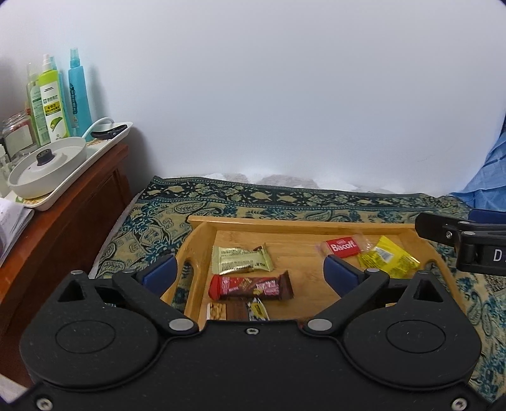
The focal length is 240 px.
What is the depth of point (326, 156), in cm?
49.2
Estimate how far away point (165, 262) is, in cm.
12.0
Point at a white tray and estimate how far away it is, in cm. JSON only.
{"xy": [95, 147], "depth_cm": 35.7}
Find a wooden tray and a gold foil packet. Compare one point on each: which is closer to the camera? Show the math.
Wooden tray: pixel (290, 242), depth: about 32.6 cm
Gold foil packet: pixel (227, 260), depth: about 28.5 cm
Depths: 28.5 < 32.6
Answer: gold foil packet
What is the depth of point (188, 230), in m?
0.35
